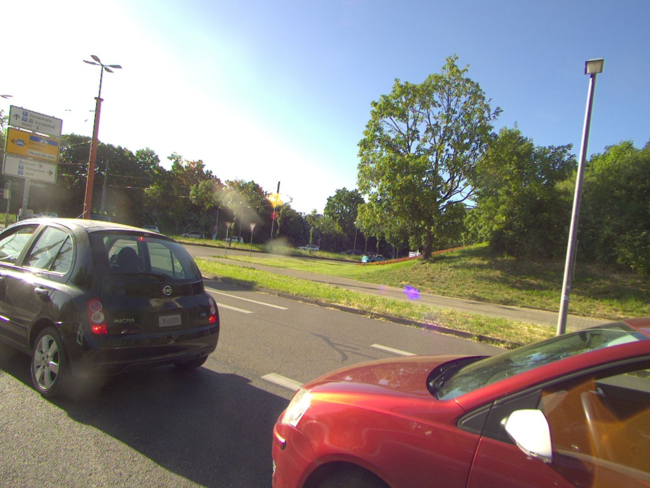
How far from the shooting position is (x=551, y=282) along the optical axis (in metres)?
17.5

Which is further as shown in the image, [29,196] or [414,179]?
[29,196]

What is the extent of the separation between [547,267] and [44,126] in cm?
2576

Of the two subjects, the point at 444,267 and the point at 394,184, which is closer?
the point at 394,184

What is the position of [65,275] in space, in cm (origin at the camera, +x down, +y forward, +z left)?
(26, 349, 225)

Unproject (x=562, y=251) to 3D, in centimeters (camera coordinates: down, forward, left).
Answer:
(34, 1896, -1128)

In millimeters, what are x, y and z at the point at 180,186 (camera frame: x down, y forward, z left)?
(-10320, 75825, 27068)

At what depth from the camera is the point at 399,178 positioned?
19651 mm

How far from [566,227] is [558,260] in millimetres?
1599

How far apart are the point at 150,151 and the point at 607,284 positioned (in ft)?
246

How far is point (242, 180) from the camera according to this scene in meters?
47.5

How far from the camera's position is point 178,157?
7611cm

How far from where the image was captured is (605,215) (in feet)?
61.8

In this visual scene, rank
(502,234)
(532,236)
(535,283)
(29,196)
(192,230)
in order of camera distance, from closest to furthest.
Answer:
(535,283)
(532,236)
(502,234)
(29,196)
(192,230)

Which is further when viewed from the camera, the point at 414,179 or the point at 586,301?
the point at 414,179

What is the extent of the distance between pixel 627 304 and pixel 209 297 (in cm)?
1622

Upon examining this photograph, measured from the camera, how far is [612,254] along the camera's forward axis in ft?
57.6

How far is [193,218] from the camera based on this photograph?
7453 centimetres

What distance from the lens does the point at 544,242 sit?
19.8 meters

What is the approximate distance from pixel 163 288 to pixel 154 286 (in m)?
0.09

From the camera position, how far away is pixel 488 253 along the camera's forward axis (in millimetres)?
22512

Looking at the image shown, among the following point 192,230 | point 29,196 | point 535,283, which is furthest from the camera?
point 192,230

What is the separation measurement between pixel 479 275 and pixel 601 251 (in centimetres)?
521
